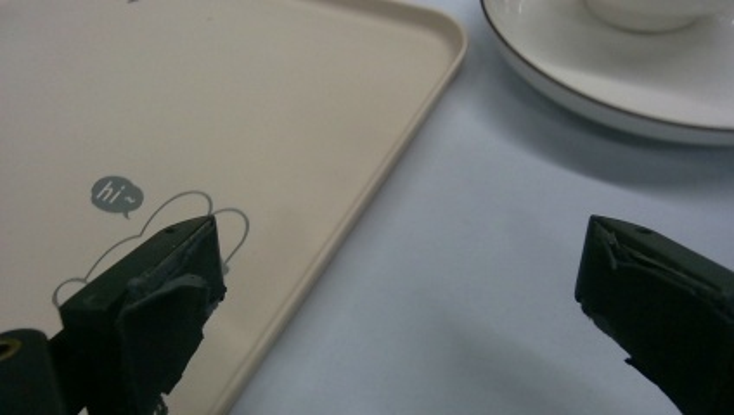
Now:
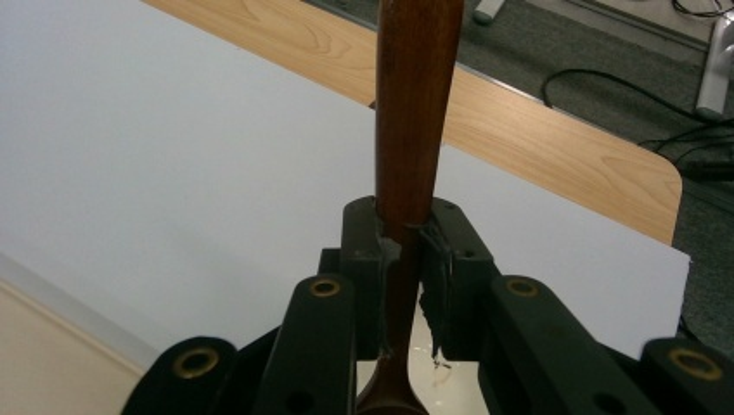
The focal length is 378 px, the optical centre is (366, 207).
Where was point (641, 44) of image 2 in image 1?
out of view
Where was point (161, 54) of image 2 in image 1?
out of view
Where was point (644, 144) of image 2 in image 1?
out of view
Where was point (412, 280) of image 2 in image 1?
moved
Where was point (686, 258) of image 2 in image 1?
out of view
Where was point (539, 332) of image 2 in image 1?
on the gripper
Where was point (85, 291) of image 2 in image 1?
out of view
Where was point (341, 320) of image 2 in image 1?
on the gripper
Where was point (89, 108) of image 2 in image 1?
out of view
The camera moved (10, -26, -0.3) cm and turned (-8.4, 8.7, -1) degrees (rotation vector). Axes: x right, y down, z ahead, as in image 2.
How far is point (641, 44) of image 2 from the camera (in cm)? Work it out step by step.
Same point in image 1: out of view, so can't triangulate
Depth by eye: about 118.9 cm
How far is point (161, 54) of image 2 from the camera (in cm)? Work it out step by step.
Same point in image 1: out of view, so can't triangulate
Depth by eye: about 32.4 cm
